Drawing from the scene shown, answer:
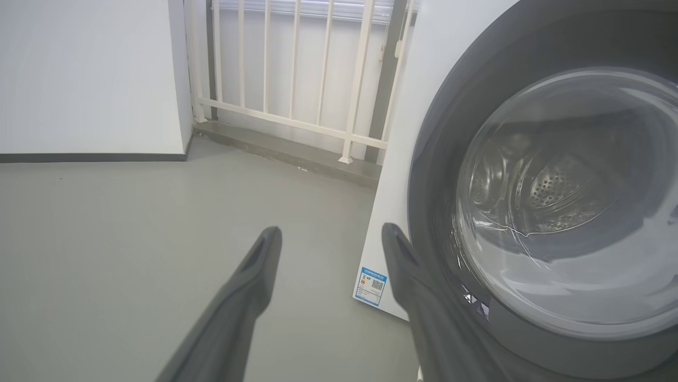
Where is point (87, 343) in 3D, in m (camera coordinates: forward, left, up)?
(0.495, 0.497, -0.309)

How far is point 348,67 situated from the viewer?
4.055ft

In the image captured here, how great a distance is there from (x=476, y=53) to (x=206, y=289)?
0.749 meters

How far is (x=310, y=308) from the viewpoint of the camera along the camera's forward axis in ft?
2.130

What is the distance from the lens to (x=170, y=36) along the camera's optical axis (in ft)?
3.532

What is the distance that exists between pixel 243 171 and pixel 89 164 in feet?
2.304

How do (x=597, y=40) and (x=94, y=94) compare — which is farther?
(x=94, y=94)

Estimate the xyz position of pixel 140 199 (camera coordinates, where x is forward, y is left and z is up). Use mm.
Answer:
(983, 747, -46)

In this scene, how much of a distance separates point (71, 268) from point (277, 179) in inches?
30.47

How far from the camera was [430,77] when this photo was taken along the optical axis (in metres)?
0.428

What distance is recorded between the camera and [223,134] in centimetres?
155.6

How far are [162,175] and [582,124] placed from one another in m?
1.407

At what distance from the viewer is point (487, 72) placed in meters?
0.377

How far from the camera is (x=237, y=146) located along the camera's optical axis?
5.015ft

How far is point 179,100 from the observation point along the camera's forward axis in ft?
4.065

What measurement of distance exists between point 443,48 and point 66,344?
883 mm

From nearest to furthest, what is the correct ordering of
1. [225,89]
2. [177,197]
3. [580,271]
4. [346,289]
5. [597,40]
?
[597,40] → [580,271] → [346,289] → [177,197] → [225,89]

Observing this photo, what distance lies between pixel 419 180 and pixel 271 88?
3.923 ft

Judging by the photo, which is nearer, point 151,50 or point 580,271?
point 580,271

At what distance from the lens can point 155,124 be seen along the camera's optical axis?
1215mm

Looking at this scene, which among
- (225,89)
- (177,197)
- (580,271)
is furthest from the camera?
(225,89)

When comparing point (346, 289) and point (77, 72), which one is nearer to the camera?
point (346, 289)

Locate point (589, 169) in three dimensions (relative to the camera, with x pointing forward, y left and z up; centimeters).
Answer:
(41.7, -41.7, 3.0)
